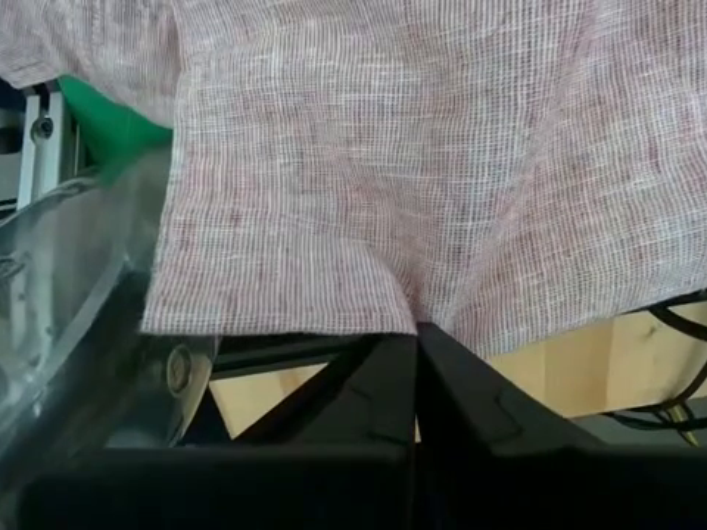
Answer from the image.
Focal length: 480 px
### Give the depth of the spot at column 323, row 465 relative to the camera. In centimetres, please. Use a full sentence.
The spot at column 323, row 465 appears at a camera distance of 3.5cm.

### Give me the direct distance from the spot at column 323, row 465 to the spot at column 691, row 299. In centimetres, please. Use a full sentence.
The straight-line distance between the spot at column 323, row 465 and the spot at column 691, row 299 is 34.6cm.

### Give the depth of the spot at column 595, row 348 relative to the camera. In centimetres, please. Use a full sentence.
The z-distance from the camera to the spot at column 595, row 348 is 32.9cm.

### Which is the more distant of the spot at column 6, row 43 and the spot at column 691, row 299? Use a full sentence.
Of the spot at column 6, row 43 and the spot at column 691, row 299, the one sitting further away is the spot at column 691, row 299.

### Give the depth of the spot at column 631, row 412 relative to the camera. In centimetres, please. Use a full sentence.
From where the picture was taken, the spot at column 631, row 412 is about 35.9cm away.

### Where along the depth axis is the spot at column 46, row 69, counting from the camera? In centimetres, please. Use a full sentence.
The spot at column 46, row 69 has a depth from the camera of 23.4cm.

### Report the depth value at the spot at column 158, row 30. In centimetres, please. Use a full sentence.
The distance from the camera to the spot at column 158, row 30 is 19.1cm.

